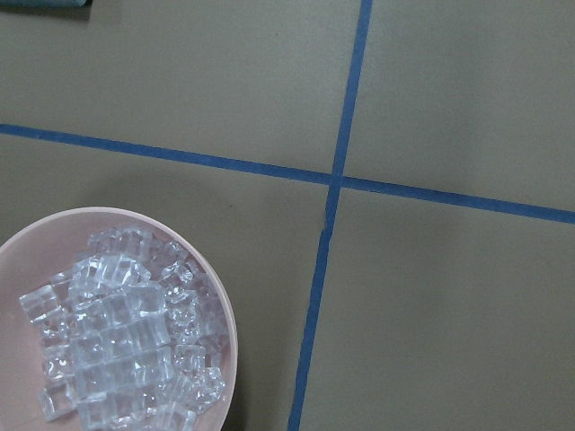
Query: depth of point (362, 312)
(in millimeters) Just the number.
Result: 360
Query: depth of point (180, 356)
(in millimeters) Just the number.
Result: 318
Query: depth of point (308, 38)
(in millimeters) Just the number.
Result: 385
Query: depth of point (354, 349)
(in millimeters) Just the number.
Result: 358
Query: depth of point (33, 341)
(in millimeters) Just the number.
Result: 344
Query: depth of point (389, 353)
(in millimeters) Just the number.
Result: 355
